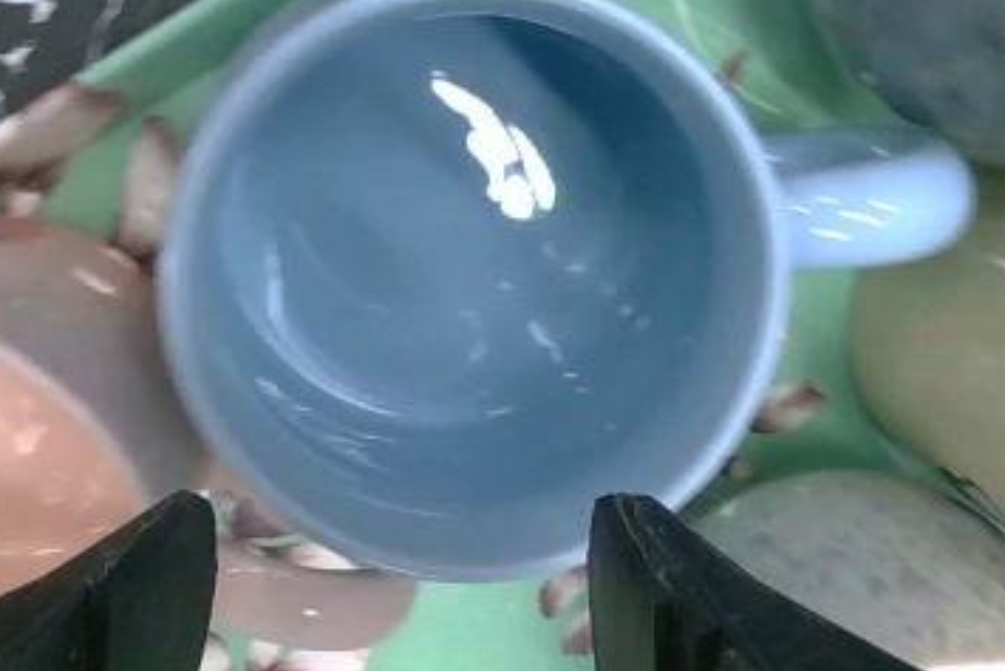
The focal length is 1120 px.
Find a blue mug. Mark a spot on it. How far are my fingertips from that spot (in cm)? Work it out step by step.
Where the fingertips would meet: pixel (400, 512), depth ≈ 14.9 cm
Blue mug: pixel (474, 250), depth ≈ 24.3 cm
Forward = object depth − fingertip depth = 24.3 − 14.9 = 9.4 cm
Right of the fingertips ≈ 1.1 cm
Down from the fingertips ≈ -4.6 cm
Straight-line distance = √(forward² + right² + down²) = √(9.4² + 1.1² + (-4.6)²) = 10.5 cm
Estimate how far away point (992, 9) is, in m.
0.16
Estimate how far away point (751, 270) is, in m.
0.17
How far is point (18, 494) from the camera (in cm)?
25.0
